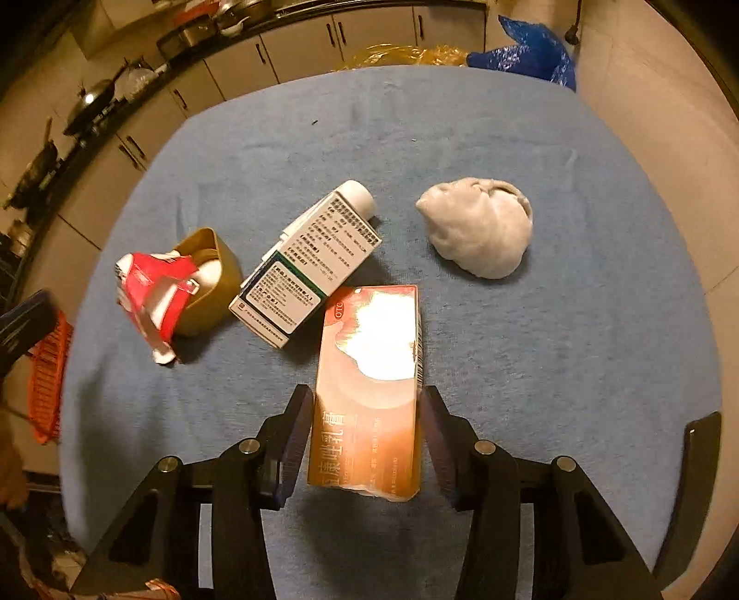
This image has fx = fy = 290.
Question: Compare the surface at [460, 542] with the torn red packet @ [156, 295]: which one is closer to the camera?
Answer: surface at [460, 542]

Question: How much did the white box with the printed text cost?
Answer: The photo doesn't show a price for the white box, so I can't tell.

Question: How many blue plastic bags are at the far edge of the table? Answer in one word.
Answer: One

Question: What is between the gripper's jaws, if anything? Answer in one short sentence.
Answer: An orange box is between the gripper's jaws.

